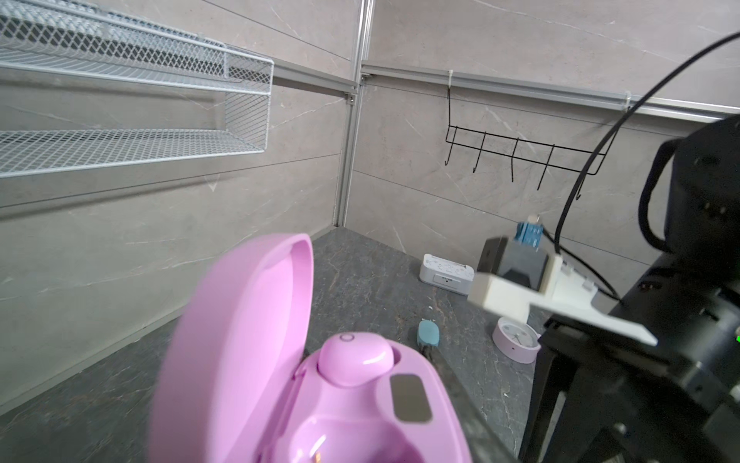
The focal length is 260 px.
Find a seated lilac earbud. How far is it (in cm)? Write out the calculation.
Location: (355, 355)
Edges: (318, 359), (393, 359)
Size in pixels = 393 - 318 = 75 px
True size ≈ 2.1 cm
Depth = focal length * true size / size in pixels = 260 * 2.1 / 75 = 7.3 cm
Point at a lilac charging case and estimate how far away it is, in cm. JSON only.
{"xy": [358, 406], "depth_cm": 6.2}
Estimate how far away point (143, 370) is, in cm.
37.2
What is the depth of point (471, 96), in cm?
67.9
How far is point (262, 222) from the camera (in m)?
0.633
